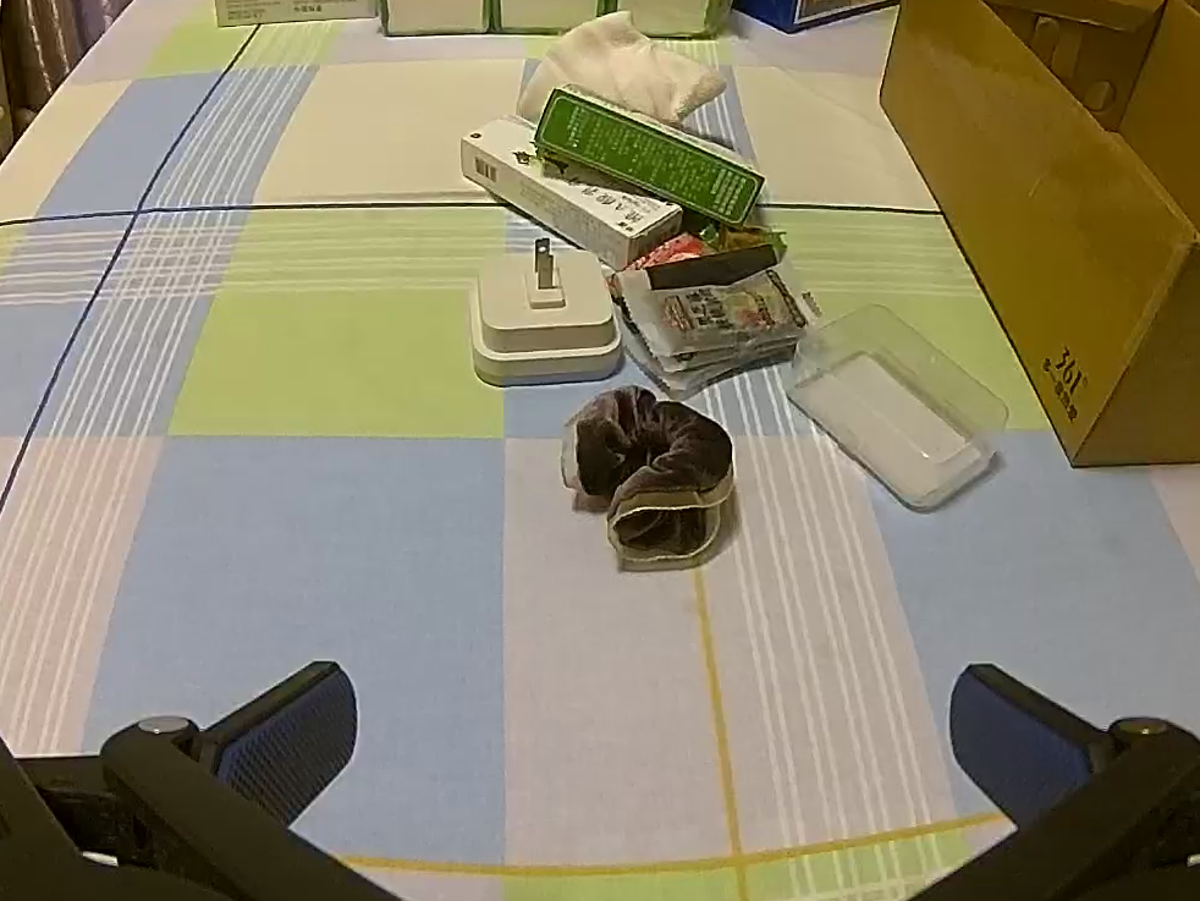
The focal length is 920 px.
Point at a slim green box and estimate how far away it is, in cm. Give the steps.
Position in the image: (581, 128)
Edges: (542, 116), (758, 195)
Size in the image = sqrt((758 - 542)^2 + (195 - 116)^2) = 230 px
True size: about 11.4 cm
Depth = focal length * true size / size in the image = 920 * 11.4 / 230 = 45.6 cm
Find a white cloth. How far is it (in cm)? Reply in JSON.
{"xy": [601, 56], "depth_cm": 47.7}
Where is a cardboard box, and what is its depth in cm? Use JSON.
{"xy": [1199, 278], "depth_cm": 30.3}
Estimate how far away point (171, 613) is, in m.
0.295
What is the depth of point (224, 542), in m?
0.318
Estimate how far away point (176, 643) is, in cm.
28.7
